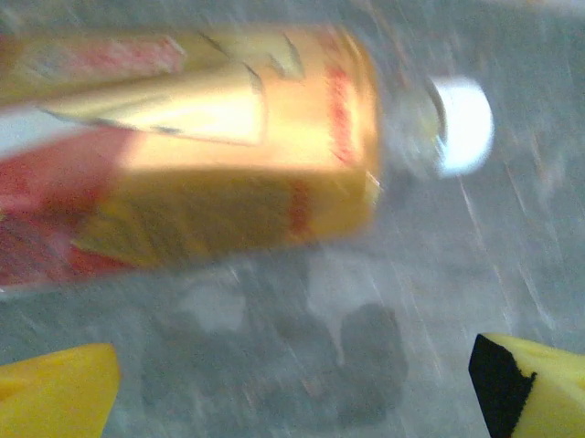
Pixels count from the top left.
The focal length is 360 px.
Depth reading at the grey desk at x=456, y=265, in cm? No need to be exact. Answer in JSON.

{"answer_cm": 15}

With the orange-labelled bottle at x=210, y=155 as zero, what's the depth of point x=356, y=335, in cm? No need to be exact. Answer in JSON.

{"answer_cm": 4}

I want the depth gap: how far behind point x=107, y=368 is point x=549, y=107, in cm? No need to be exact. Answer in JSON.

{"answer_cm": 7}

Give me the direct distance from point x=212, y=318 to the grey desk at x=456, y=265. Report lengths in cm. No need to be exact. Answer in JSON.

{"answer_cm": 10}

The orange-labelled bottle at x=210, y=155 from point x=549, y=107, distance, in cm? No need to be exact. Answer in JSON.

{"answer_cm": 16}

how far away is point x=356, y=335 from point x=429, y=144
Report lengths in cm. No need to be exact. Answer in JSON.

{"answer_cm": 9}

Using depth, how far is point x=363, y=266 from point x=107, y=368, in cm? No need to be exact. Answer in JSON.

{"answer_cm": 10}

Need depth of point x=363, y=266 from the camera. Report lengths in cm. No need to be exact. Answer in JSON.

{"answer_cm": 15}

